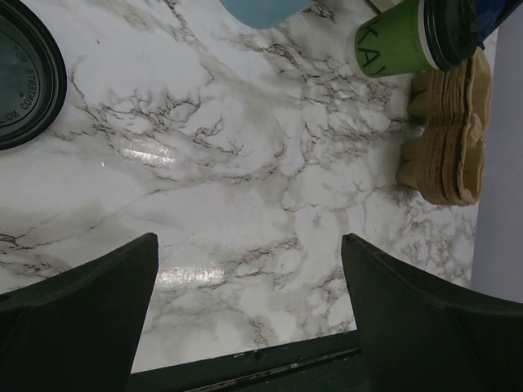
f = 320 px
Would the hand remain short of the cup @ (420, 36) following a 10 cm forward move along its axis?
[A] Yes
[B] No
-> A
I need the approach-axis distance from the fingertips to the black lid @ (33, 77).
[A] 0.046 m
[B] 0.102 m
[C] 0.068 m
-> B
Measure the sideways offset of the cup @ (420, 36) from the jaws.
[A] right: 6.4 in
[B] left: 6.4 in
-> A
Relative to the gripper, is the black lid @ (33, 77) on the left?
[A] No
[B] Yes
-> B
